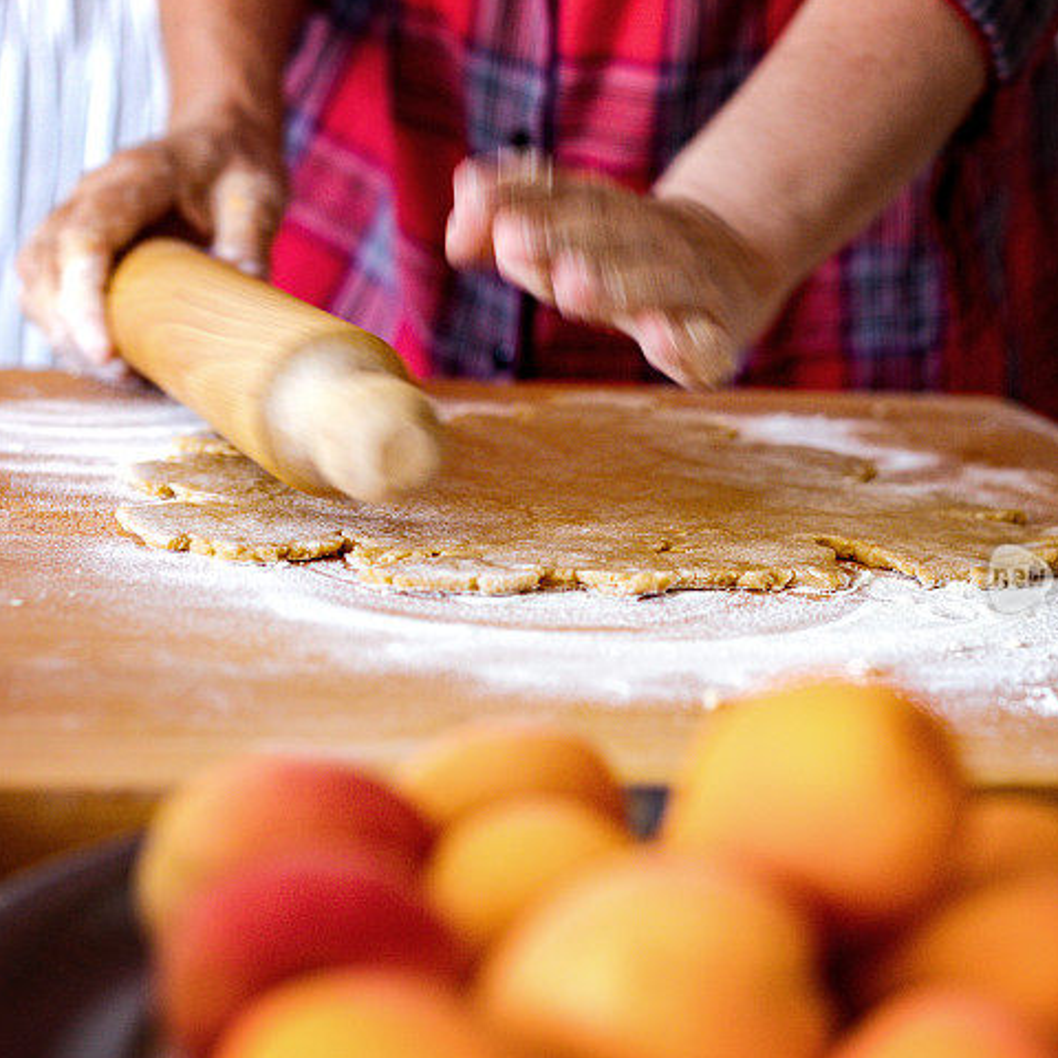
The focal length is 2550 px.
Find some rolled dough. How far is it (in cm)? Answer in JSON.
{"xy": [594, 508], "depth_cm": 92.6}
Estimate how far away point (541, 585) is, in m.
0.833
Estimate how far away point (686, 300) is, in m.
0.870
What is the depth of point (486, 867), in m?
0.522
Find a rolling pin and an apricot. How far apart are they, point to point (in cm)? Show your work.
Rolling pin: pixel (274, 371), depth ≈ 87.7 cm
Apricot: pixel (289, 937), depth ≈ 49.9 cm
Gap across the image ≈ 15.0 cm
Depth gap = 87.7 - 49.9 = 37.8 cm
Distance = √(gap across the image² + depth gap²) = √(15.0² + 37.8²) = 40.7 cm
